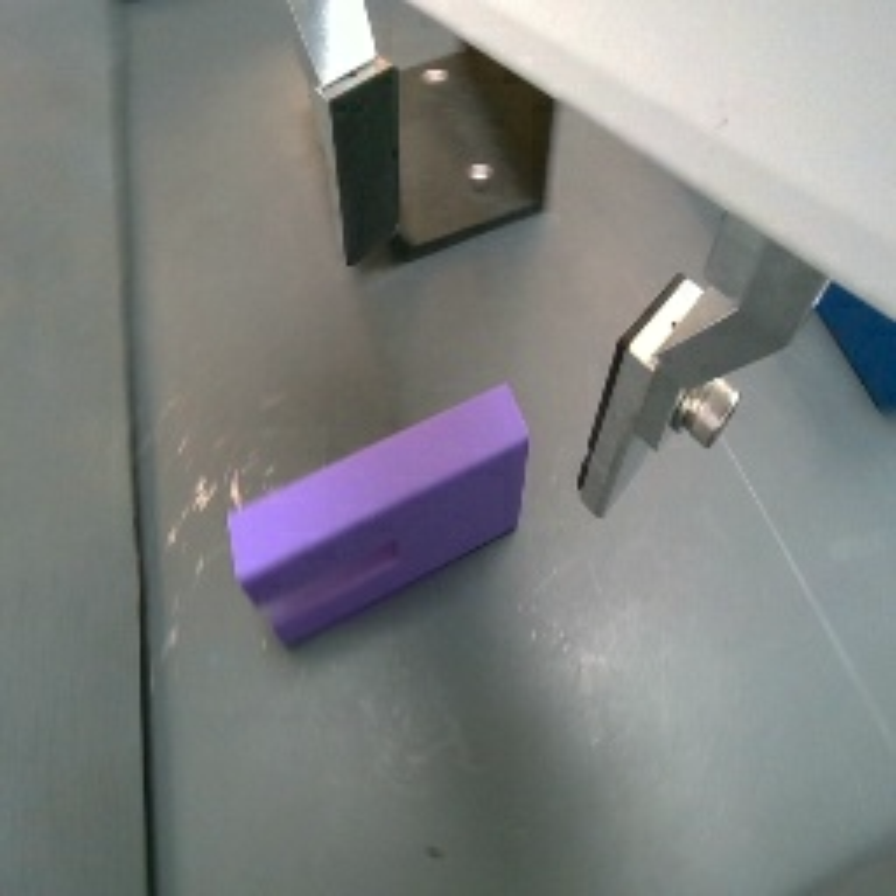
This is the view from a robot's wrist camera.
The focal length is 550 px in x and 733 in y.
What width must the gripper clear to close on the purple block? No need to be exact. Answer in a sentence.
In reality, the purple block is 2 inches wide.
I'd like the real length of the purple block, please. No need to be exact. Answer in a sentence.
A ruler laid along the purple block would read about 4 inches.
